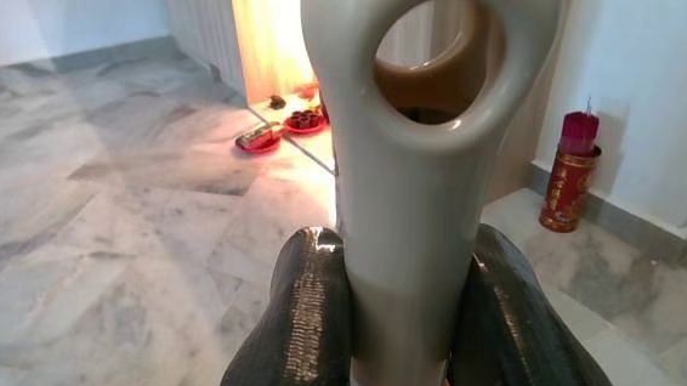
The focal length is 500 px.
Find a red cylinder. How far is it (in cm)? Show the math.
Pixel: (567, 189)
Edge pixels: (549, 180), (586, 192)
Apparent size = sqrt((586 - 549)**2 + (192 - 180)**2) = 39 px
Real size ~ 9.1 cm
Distance from the camera = focal length * real size / apparent size = 500 * 9.1 / 39 = 116.7 cm
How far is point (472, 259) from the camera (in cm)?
7.7
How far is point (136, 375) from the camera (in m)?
0.950
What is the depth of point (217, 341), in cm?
100.8
